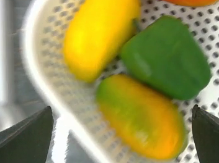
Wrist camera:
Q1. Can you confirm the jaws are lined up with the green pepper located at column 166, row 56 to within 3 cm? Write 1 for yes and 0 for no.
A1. 0

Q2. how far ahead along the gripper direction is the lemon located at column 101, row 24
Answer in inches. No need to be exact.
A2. 5 in

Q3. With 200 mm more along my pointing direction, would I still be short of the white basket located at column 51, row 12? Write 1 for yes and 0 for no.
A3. 0

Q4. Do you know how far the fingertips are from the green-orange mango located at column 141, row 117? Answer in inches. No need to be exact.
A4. 3 in

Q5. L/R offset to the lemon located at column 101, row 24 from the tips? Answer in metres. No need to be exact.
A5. 0.02 m to the left

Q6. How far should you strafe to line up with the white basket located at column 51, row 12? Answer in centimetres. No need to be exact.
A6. 7 cm to the left

